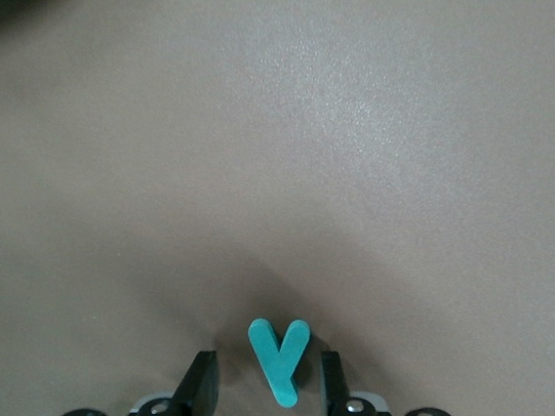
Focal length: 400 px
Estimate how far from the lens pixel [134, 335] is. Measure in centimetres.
roughly 16.1 centimetres

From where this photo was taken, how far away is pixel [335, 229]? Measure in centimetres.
roughly 15.3 centimetres

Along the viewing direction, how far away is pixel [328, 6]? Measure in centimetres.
roughly 15.1 centimetres

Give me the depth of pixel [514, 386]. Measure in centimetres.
roughly 14.9 centimetres

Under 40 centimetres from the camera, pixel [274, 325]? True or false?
true

